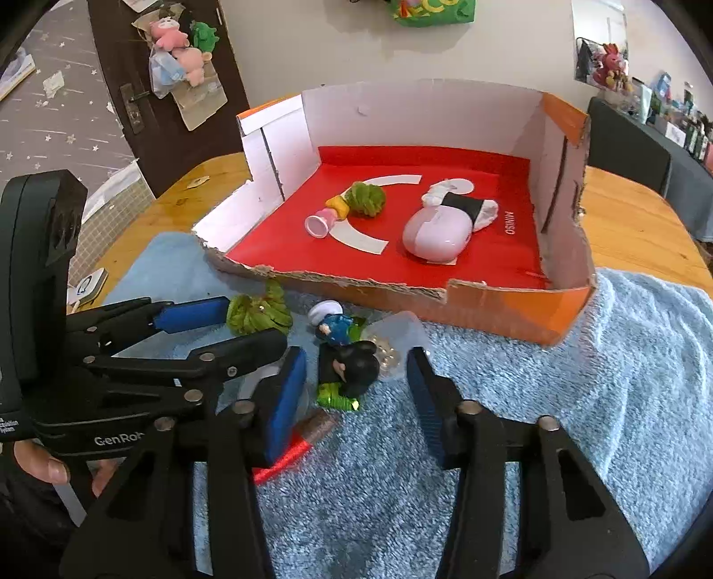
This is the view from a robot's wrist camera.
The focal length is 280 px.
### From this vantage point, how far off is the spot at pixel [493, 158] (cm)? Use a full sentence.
The estimated depth of the spot at pixel [493, 158] from the camera is 24.2 cm.

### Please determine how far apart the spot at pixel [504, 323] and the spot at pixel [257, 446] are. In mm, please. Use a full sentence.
The direct distance between the spot at pixel [504, 323] and the spot at pixel [257, 446] works out to 124 mm.

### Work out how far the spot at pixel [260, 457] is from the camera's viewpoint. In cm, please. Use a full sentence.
The camera sees the spot at pixel [260, 457] at a depth of 6.1 cm.

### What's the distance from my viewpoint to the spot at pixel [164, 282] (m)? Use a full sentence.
The spot at pixel [164, 282] appears at a camera distance of 0.240 m.

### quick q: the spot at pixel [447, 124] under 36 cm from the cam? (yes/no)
yes

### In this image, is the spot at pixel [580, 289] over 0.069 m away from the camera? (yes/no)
yes

